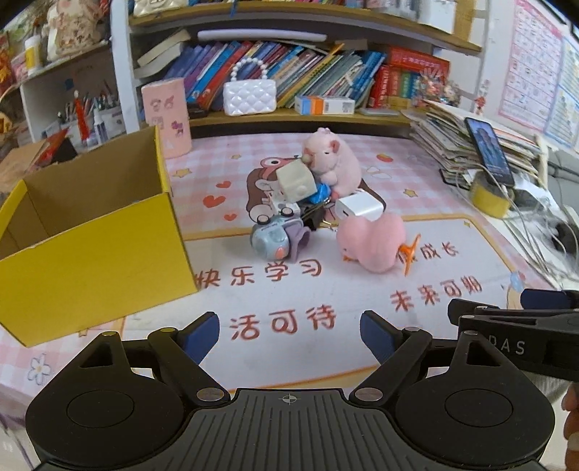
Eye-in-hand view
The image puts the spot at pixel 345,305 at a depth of 0.260m.
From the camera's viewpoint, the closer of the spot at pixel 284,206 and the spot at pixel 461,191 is the spot at pixel 284,206.
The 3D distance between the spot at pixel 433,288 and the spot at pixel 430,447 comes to 0.274m.
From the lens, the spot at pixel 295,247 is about 0.283m away.
